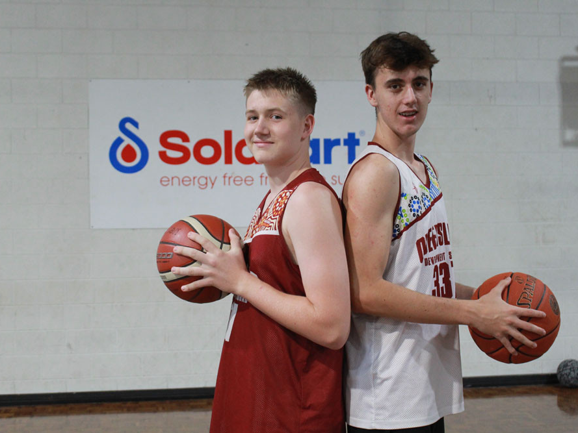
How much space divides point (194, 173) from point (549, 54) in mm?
2985

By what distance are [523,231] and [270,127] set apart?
3.74 meters

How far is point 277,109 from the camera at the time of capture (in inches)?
55.5

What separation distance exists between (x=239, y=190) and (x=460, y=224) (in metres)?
1.78

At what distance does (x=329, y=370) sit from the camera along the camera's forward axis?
136 cm

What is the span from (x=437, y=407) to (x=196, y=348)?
3.07 m

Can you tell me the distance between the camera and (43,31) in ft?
13.6

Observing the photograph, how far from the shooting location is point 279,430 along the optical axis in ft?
4.29

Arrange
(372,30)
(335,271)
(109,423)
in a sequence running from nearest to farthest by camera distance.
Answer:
(335,271) → (109,423) → (372,30)

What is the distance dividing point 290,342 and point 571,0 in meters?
4.45

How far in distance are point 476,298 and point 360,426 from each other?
0.44 m

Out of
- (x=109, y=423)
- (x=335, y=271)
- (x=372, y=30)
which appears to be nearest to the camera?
(x=335, y=271)

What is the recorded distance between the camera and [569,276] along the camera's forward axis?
15.2 ft

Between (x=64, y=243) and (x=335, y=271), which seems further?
(x=64, y=243)

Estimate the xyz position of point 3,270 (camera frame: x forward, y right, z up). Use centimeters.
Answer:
(410, -207, -39)

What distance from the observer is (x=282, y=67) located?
4336 millimetres

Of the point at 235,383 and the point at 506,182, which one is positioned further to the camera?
the point at 506,182

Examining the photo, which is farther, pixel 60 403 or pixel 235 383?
pixel 60 403

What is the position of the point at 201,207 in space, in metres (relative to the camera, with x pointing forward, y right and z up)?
(4.28, -0.66, 0.07)

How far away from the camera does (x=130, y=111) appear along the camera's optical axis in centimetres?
422

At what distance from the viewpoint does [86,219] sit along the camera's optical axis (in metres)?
4.19

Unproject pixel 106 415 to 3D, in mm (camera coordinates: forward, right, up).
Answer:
(3843, -1232, -1346)

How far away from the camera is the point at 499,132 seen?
15.0 ft
